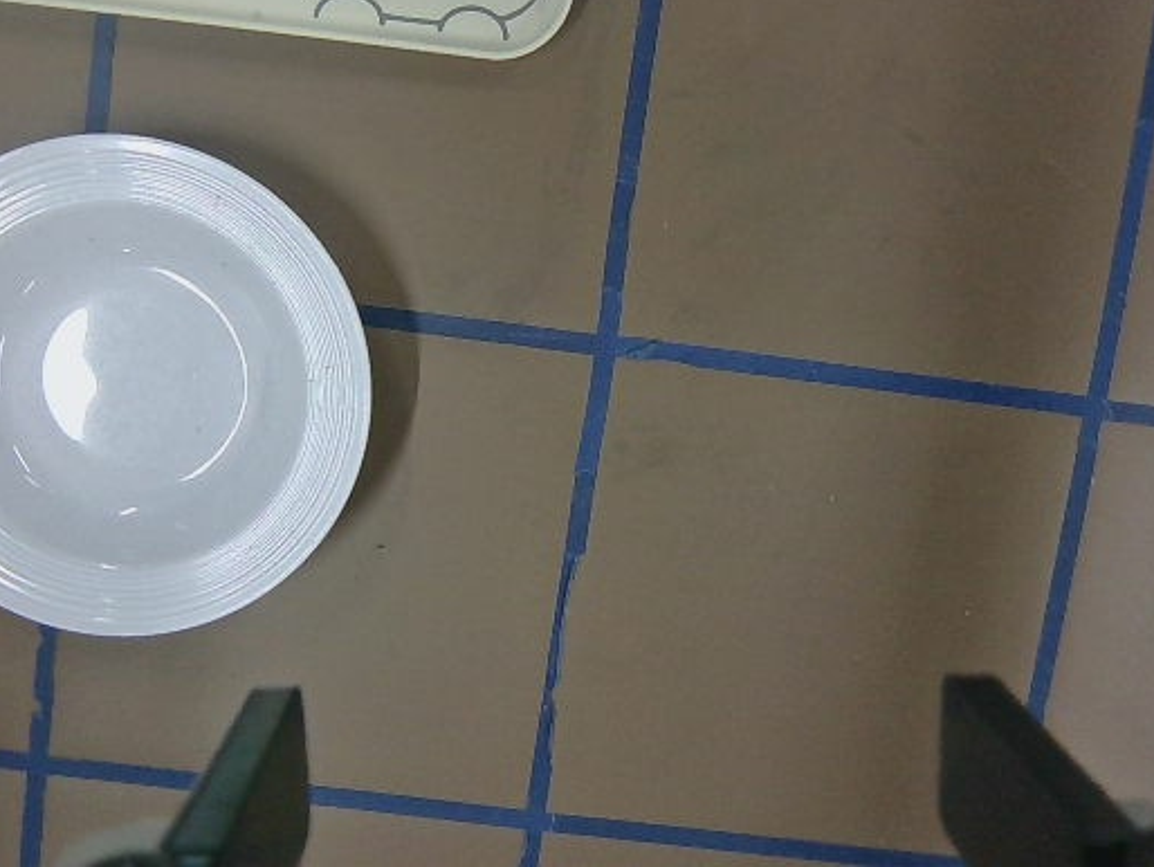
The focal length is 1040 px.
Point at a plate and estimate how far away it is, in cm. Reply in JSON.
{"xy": [117, 385], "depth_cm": 48.2}
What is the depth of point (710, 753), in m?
0.515
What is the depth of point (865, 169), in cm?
48.5
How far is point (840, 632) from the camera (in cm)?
51.0
